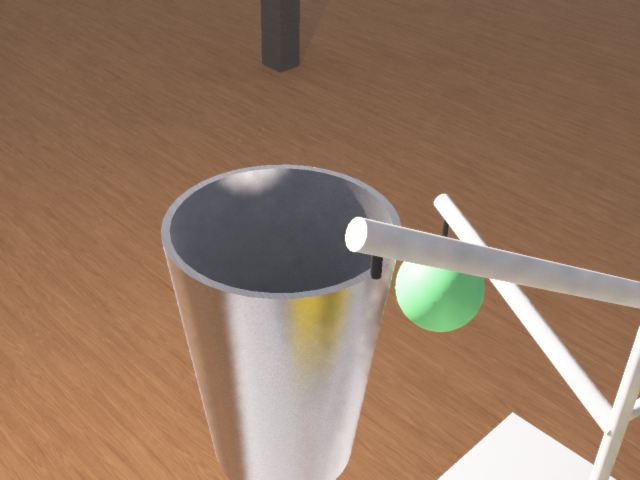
Q: Determine whether the ball at pixel (438, 296) is positioned at a distance of less than 200 millimetres from the camera.
1) Yes
2) No
A: 2
Q: Tell me the distance from the camera to point (576, 229).
1) 3902 millimetres
2) 6327 millimetres
3) 1485 millimetres
4) 2407 millimetres
A: 4
Q: Estimate how far from the lens the cup at pixel (278, 344) is.
1) 368 millimetres
2) 261 millimetres
A: 2
Q: Please compute the straight-line distance between the ball at pixel (438, 296) and point (576, 229).
1) 2039 millimetres
2) 4430 millimetres
3) 939 millimetres
A: 1
Q: What's the camera depth reading for point (168, 51)?
1) 5982 millimetres
2) 10303 millimetres
3) 3473 millimetres
4) 2017 millimetres
A: 3
